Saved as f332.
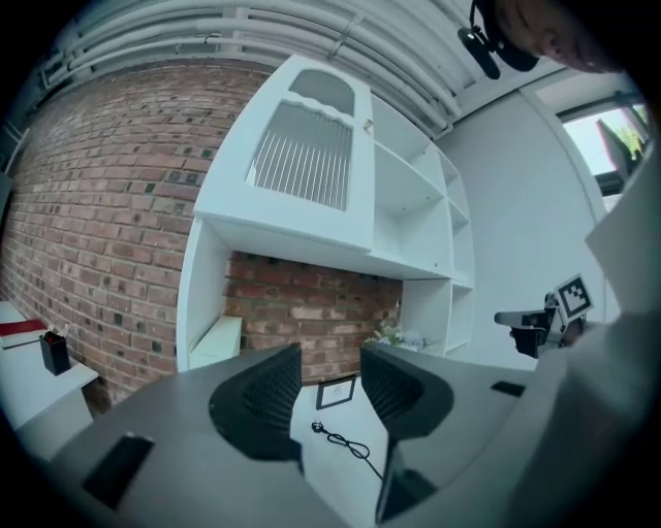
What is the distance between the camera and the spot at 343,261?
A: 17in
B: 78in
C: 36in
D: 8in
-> A
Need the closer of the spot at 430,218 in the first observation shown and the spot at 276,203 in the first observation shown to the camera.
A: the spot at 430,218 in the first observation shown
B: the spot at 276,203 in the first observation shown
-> B
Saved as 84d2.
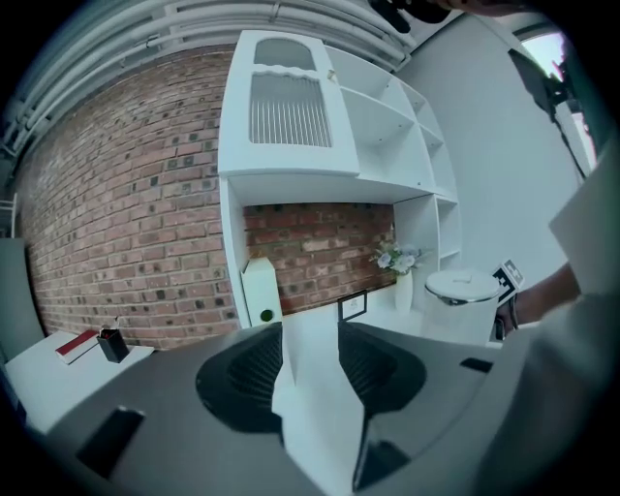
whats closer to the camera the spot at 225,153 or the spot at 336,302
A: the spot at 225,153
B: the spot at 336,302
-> A
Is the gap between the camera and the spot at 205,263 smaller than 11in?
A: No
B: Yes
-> A
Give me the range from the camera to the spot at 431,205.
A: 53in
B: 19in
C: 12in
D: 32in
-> B
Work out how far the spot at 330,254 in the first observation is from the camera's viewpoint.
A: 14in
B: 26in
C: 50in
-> A
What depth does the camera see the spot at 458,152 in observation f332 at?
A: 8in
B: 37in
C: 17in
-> B
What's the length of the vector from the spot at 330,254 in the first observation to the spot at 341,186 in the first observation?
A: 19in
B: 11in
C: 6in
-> C
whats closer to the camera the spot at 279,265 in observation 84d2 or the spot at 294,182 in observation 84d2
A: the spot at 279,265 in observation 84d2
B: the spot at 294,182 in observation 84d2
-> B
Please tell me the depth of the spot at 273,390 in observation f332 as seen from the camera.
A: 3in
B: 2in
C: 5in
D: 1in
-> A
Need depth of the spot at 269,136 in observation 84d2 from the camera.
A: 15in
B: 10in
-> B
